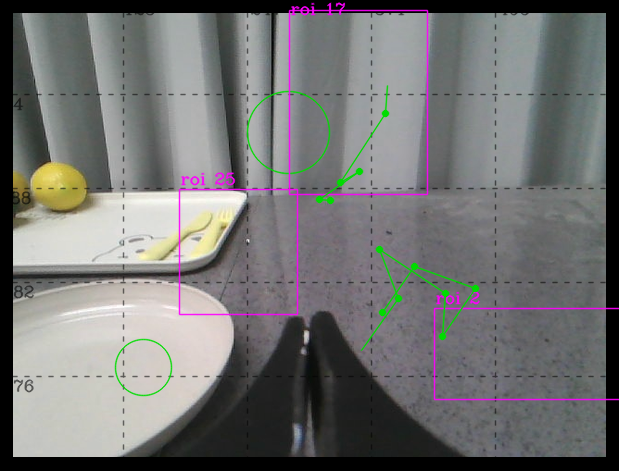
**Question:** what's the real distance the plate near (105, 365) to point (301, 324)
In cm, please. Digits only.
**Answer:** 24.7

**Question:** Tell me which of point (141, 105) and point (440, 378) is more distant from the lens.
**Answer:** point (141, 105)

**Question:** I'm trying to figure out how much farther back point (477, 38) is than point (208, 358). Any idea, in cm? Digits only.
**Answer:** 36.8

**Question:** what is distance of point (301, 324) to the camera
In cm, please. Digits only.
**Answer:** 10.7

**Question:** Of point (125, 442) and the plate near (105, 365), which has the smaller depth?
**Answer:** point (125, 442)

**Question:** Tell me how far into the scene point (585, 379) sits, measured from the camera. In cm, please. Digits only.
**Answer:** 27.8

